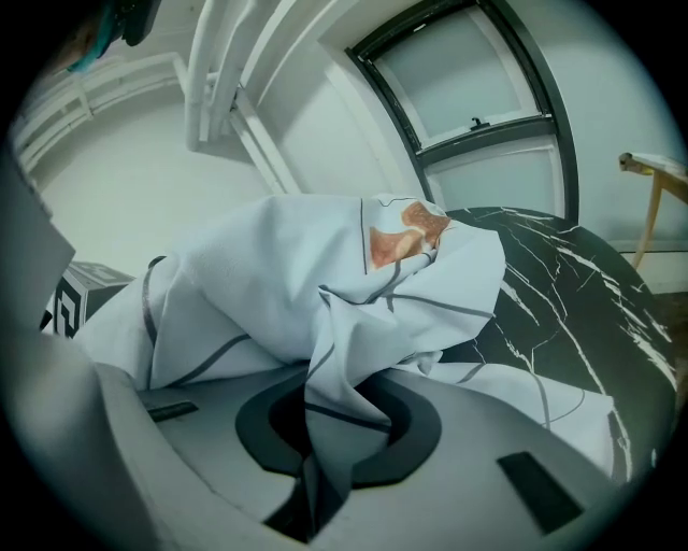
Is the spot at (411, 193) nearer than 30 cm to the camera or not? No.
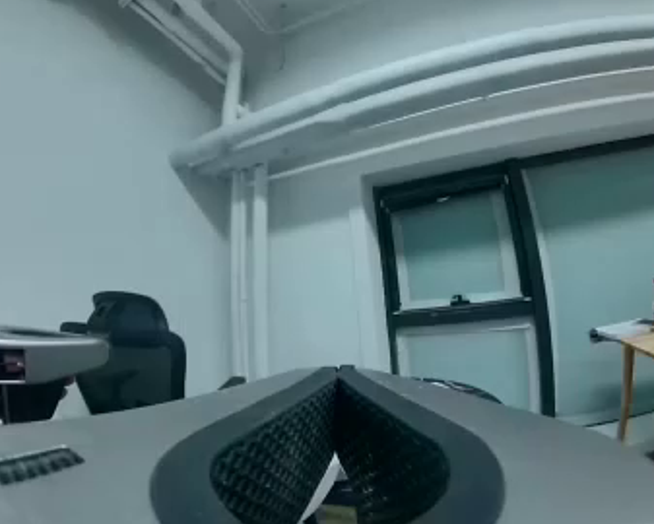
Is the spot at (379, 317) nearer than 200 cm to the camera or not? Yes.
